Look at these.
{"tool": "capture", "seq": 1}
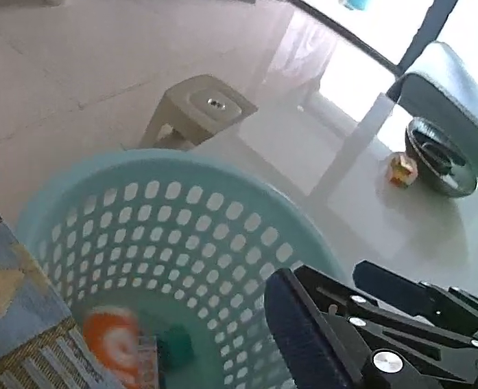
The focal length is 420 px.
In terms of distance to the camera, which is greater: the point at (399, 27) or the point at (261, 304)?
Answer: the point at (399, 27)
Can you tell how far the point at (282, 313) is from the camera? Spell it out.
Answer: eleven centimetres
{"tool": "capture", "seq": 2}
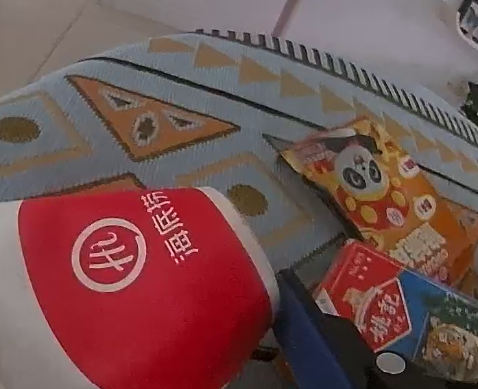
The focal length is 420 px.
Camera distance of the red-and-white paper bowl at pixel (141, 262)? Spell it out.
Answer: ten centimetres
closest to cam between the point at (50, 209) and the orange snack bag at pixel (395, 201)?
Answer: the point at (50, 209)
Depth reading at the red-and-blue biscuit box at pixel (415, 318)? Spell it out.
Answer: fourteen centimetres
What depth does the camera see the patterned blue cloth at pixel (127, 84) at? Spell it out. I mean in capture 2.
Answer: twenty centimetres
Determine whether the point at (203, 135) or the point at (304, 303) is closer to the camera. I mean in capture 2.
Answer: the point at (304, 303)
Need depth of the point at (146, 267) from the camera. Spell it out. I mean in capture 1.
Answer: forty-four centimetres
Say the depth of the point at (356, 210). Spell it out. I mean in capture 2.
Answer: twenty centimetres
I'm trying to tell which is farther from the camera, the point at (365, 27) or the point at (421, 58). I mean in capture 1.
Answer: the point at (365, 27)
